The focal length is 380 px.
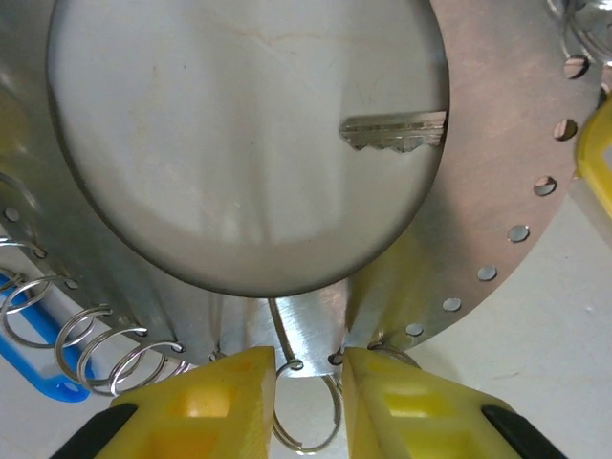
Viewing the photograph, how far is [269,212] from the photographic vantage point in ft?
0.300

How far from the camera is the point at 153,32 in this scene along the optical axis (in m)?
0.078

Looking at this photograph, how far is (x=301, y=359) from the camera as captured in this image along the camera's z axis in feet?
0.348

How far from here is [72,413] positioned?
129 millimetres

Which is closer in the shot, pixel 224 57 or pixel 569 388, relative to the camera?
pixel 224 57

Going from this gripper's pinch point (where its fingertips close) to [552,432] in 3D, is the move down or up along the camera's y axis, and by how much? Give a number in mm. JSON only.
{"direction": "down", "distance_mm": 26}

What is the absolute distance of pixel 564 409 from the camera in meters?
0.105

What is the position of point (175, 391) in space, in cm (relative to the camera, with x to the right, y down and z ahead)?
(-2.4, 3.0, 6.8)

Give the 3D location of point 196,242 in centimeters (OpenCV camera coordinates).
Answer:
(-2.8, 0.3, 9.7)

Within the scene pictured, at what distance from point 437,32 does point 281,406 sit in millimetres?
109

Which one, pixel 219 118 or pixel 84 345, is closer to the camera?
pixel 219 118

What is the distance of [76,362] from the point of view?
0.116 metres

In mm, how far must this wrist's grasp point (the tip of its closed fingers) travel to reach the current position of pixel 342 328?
14

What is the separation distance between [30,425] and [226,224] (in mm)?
114

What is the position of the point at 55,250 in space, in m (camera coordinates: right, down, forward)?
(-0.067, 0.006, 0.100)

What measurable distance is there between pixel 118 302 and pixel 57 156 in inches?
1.64

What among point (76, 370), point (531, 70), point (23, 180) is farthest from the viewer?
point (76, 370)

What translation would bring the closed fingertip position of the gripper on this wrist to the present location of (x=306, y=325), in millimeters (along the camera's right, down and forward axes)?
(-1, -8, 8)

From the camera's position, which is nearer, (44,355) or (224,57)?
(224,57)

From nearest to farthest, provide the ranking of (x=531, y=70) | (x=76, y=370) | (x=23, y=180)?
1. (x=531, y=70)
2. (x=23, y=180)
3. (x=76, y=370)

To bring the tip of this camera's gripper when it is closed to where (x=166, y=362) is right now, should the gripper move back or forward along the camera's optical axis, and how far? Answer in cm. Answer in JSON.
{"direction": "forward", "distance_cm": 2.0}

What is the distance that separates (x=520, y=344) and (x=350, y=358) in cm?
4.9

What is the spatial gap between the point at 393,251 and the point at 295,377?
4.8 cm

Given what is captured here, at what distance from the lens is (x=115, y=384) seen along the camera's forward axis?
117 mm

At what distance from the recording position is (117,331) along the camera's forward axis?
106 millimetres

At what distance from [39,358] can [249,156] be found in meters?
0.098

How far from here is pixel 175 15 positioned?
0.076 m
